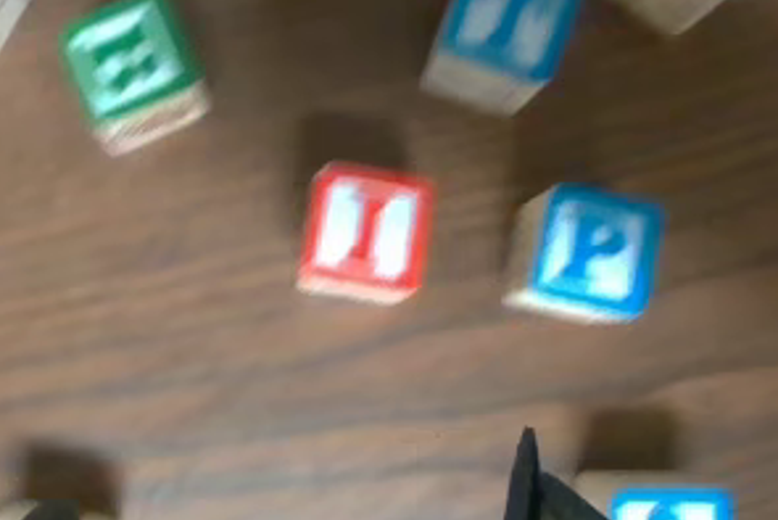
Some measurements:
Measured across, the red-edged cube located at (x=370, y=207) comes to 3.2 centimeters.
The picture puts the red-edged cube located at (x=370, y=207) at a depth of 22.2 centimeters.
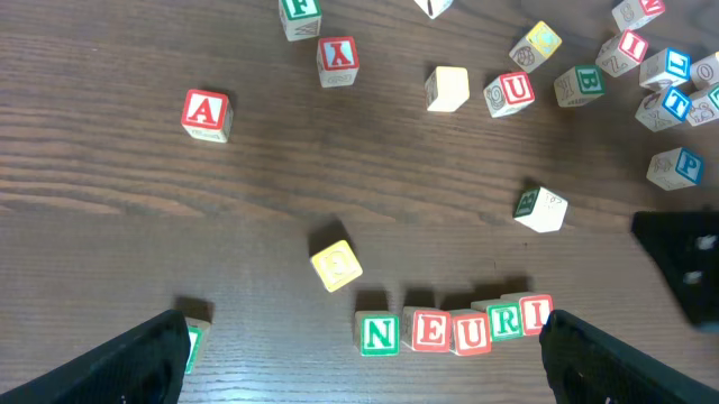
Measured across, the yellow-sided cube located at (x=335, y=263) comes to 3.1 centimeters.
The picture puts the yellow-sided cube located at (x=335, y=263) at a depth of 27.9 centimeters.
